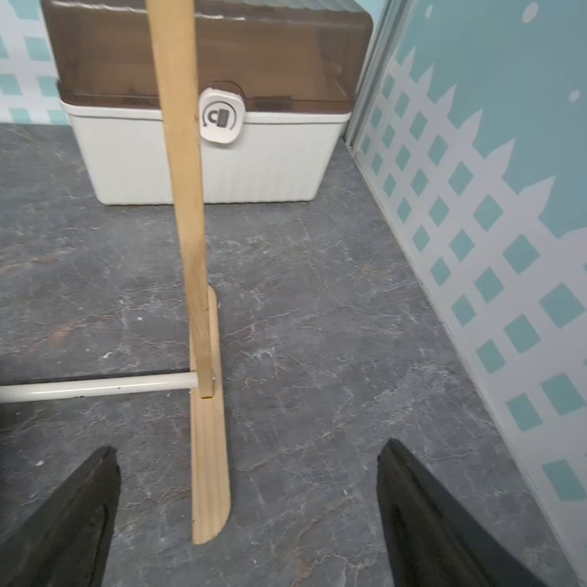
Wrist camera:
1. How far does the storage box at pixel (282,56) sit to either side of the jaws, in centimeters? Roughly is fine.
Right 4 centimeters
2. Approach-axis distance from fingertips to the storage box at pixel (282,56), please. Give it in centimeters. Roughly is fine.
34 centimeters
